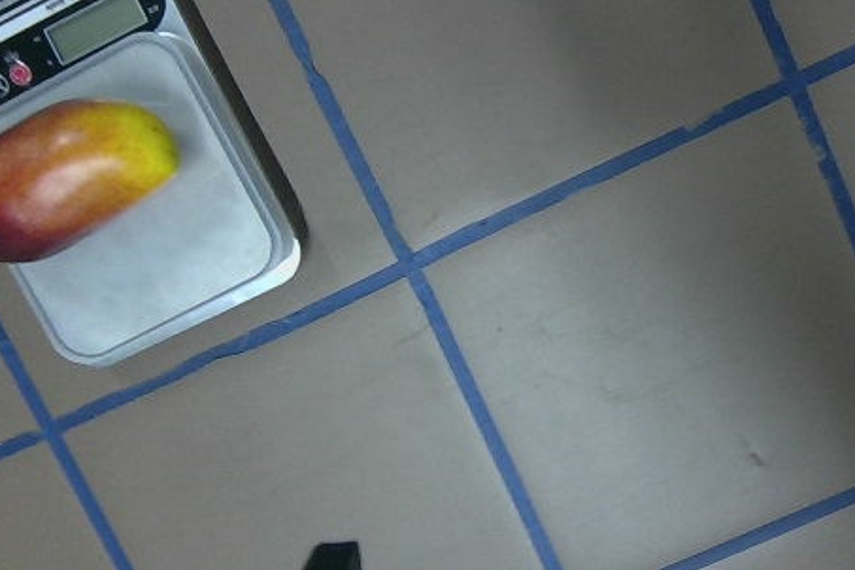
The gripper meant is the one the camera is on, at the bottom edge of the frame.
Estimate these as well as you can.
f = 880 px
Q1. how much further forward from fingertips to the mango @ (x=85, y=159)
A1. around 10.5 in

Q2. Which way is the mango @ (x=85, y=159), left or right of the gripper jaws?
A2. left

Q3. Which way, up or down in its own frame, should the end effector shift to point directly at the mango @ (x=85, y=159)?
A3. up

